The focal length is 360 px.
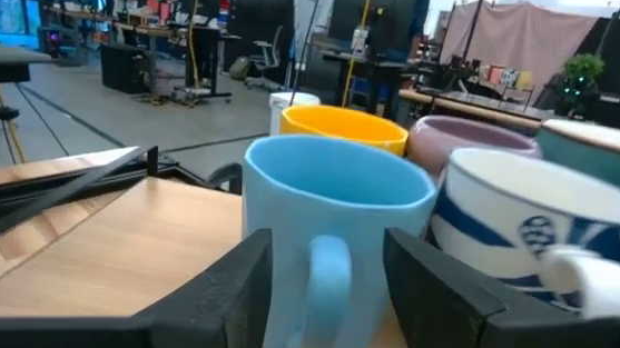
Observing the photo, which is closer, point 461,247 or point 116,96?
point 461,247

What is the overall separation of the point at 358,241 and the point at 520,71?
10.513ft

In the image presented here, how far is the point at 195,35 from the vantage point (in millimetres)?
4401

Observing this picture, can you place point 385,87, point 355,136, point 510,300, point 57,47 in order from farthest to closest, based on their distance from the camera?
1. point 57,47
2. point 385,87
3. point 355,136
4. point 510,300

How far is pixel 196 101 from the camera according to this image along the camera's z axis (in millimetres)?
4494

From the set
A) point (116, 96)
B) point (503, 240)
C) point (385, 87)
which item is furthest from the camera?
point (116, 96)

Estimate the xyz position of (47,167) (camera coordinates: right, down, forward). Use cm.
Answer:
(-45.9, -1.2, 61.0)

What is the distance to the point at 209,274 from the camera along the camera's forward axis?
0.238ft

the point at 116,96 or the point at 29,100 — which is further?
the point at 116,96

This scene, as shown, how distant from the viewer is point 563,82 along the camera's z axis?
2740 millimetres

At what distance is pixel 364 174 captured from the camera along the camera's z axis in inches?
7.71

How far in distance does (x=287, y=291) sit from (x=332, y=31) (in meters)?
3.265

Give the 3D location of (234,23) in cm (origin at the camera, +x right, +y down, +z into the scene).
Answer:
(-110.8, -219.3, 524.7)

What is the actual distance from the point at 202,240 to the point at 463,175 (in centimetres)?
18.6

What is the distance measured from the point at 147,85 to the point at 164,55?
672 millimetres

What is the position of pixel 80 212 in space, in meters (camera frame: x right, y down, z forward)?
(-0.339, 0.058, 0.518)

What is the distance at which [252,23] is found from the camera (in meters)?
5.271

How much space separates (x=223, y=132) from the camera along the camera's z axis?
354.7 cm

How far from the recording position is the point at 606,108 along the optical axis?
2.743 m

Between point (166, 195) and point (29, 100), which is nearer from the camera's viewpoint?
point (166, 195)

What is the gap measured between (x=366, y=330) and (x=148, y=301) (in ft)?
0.399

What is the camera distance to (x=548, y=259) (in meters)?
0.134

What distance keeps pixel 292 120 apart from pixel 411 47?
2.843m
